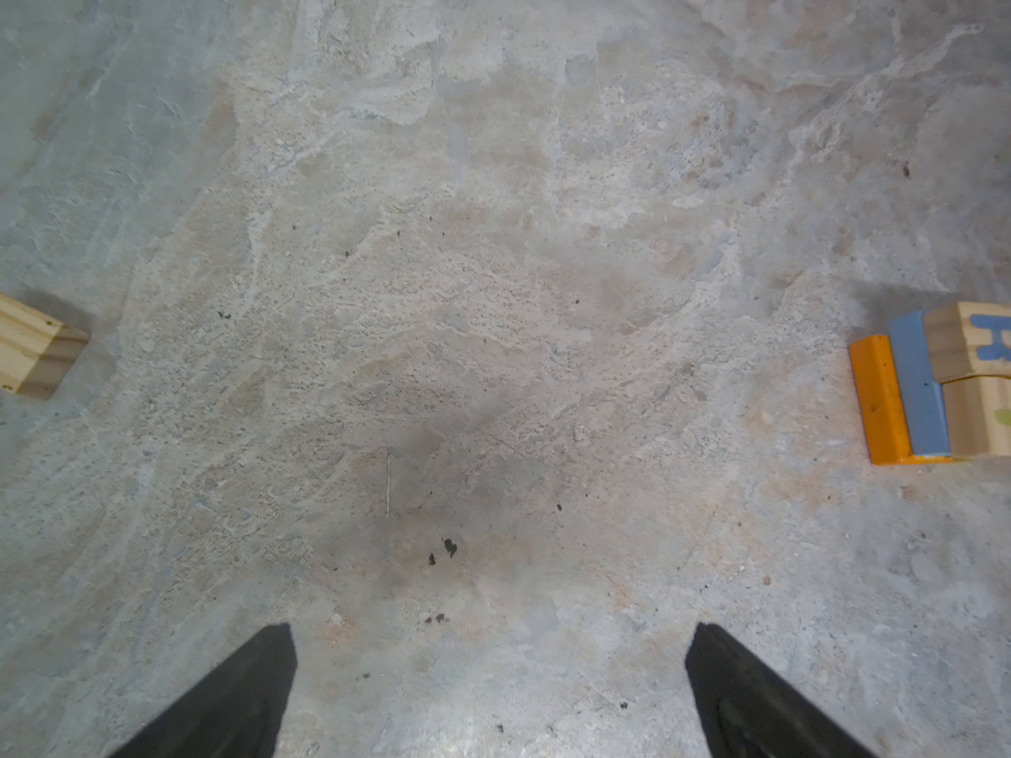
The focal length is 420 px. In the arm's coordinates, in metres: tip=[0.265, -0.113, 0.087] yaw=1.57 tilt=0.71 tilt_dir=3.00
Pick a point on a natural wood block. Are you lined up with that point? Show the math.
Natural wood block: pixel (13, 345)
Spot straight below the gripper: (464, 588)
Gap right in the picture: about -0.174 m
Gap up in the picture: about 0.088 m
Picture right, in the arm's axes = (cos(yaw), sin(yaw)) = (cos(1.57), sin(1.57)) = (0.001, 1.000)
Picture up, in the arm's axes = (-sin(yaw), cos(yaw)) = (-1.000, 0.001)
Move = gap right * picture right + gap up * picture up = -0.174 * (0.001, 1.000) + 0.088 * (-1.000, 0.001) = (-0.088, -0.174) m
New position = tip + move = (0.265, -0.113) + (-0.088, -0.174) = (0.177, -0.287) m
Distance to move = sqrt((-0.088)^2 + (-0.174)^2) = 0.195 m
Lined up (within 0.02 m)? 0.195 >= 0.02, so no
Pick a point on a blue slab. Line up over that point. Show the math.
Blue slab: pixel (906, 330)
Spot straight below the gripper: (464, 588)
Gap right in the picture: about 0.202 m
Gap up in the picture: about 0.103 m
Picture right, in the arm's axes = (cos(yaw), sin(yaw)) = (cos(1.57), sin(1.57)) = (0.001, 1.000)
Picture up, in the arm's axes = (-sin(yaw), cos(yaw)) = (-1.000, 0.001)
Move = gap right * picture right + gap up * picture up = 0.202 * (0.001, 1.000) + 0.103 * (-1.000, 0.001) = (-0.103, 0.202) m
New position = tip + move = (0.265, -0.113) + (-0.103, 0.202) = (0.162, 0.089) m
Distance to move = sqrt((-0.103)^2 + 0.202^2) = 0.227 m
Lined up already (within 0.02 m)? 0.227 >= 0.02, so no
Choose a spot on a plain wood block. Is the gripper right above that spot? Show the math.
Plain wood block: pixel (977, 335)
Spot straight below the gripper: (464, 588)
Gap right in the picture: about 0.206 m
Gap up in the picture: about 0.092 m
Picture right, in the arm's axes = (cos(yaw), sin(yaw)) = (cos(1.57), sin(1.57)) = (0.001, 1.000)
Picture up, in the arm's axes = (-sin(yaw), cos(yaw)) = (-1.000, 0.001)
Move = gap right * picture right + gap up * picture up = 0.206 * (0.001, 1.000) + 0.092 * (-1.000, 0.001) = (-0.092, 0.206) m
New position = tip + move = (0.265, -0.113) + (-0.092, 0.206) = (0.173, 0.093) m
Distance to move = sqrt((-0.092)^2 + 0.206^2) = 0.226 m
Lined up (within 0.02 m)? 0.226 >= 0.02, so no
